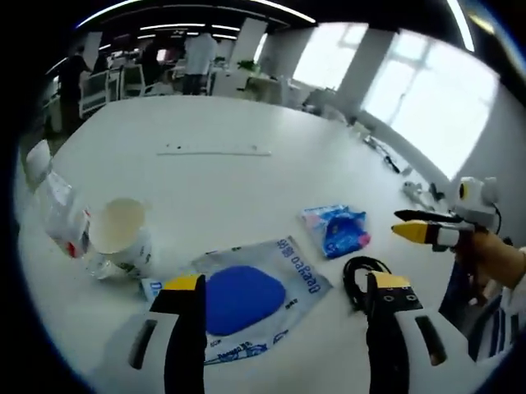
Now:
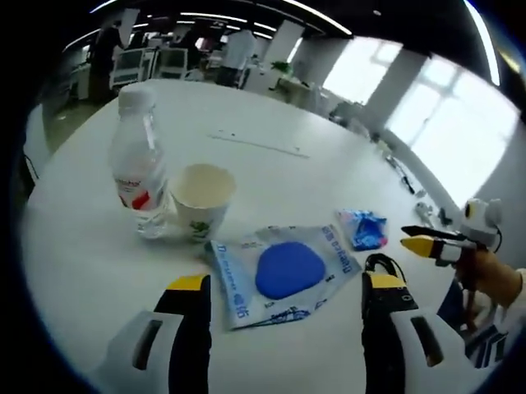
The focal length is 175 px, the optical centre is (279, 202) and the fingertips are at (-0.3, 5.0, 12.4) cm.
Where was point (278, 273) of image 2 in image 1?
[224, 306]
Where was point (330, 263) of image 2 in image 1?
[291, 284]
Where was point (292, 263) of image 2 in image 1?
[238, 293]
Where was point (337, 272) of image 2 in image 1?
[300, 294]
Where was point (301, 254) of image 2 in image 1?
[251, 279]
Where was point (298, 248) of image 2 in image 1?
[247, 272]
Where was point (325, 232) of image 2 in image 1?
[282, 247]
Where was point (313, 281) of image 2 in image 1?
[270, 310]
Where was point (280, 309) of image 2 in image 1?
[229, 346]
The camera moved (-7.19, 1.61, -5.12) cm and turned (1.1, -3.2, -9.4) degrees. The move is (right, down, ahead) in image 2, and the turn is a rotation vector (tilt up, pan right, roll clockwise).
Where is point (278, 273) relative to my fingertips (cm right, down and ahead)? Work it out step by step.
Same point in image 1: (224, 306)
Lens distortion: too large to triangulate
Depth ≈ 21.3 cm
Right of the camera ≈ -0.2 cm
Down from the camera ≈ 9.2 cm
Offset = (right, down, depth) - fingertips = (-0.2, 9.2, 21.3) - (-0.3, 5.0, 12.4) = (0.1, 4.2, 8.9) cm
Between the fingers? no
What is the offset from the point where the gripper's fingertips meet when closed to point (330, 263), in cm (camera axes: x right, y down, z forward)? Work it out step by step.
Same point in image 1: (291, 284)
Lens distortion: too large to triangulate
Depth ≈ 25.9 cm
Right of the camera ≈ 8.1 cm
Down from the camera ≈ 9.6 cm
Offset = (right, down, depth) - fingertips = (8.1, 9.6, 25.9) - (-0.3, 5.0, 12.4) = (8.4, 4.6, 13.5) cm
Between the fingers? no
